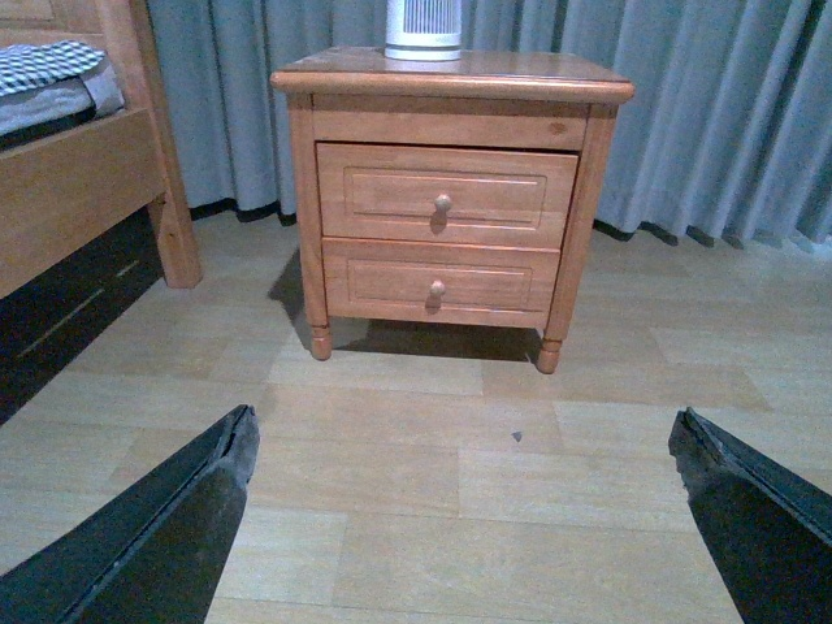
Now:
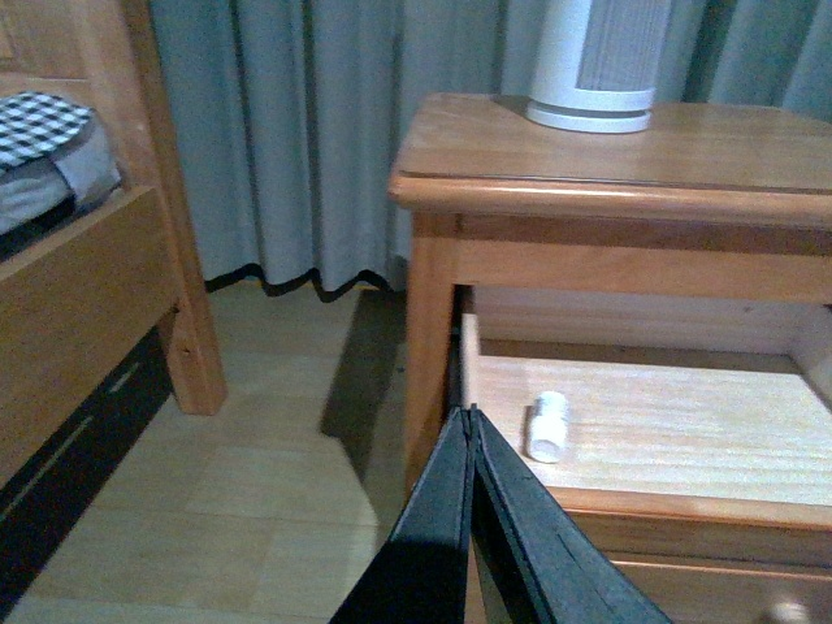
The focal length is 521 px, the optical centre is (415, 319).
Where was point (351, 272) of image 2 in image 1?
hidden
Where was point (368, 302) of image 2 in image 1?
hidden
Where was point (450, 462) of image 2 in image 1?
on the gripper
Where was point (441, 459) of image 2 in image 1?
on the gripper
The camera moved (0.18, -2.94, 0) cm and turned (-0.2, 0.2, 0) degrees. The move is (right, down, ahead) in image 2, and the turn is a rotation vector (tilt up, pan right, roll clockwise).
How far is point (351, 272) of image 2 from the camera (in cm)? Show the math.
Match in image 1: hidden, so can't triangulate
Estimated depth ≈ 116.2 cm
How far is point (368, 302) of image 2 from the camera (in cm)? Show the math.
Match in image 1: hidden, so can't triangulate
Estimated depth ≈ 123.8 cm
